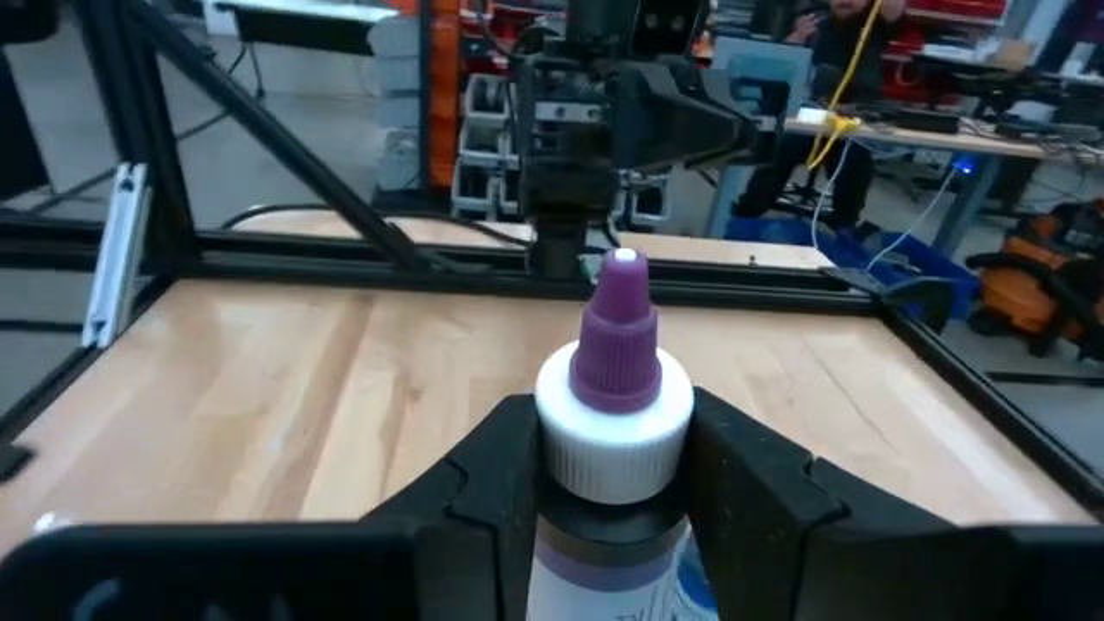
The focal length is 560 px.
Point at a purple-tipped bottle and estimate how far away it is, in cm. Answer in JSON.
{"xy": [614, 390], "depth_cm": 8.9}
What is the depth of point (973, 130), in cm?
232.6
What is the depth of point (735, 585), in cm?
7.8
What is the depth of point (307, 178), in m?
0.48
